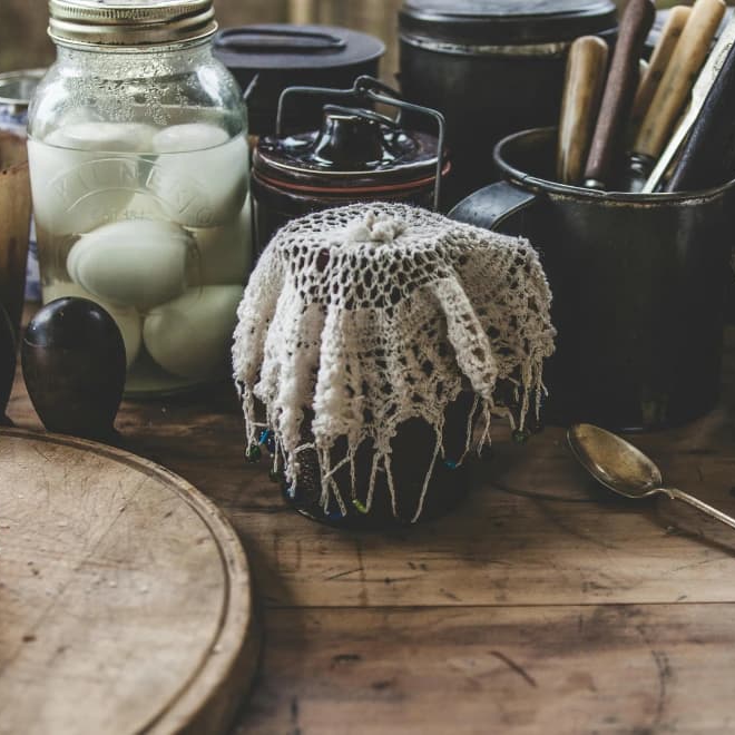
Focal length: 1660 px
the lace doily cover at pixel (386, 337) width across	12.7 centimeters
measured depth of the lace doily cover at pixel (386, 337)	64.0 centimeters
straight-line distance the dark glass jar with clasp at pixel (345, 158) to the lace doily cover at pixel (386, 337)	14.3 centimeters
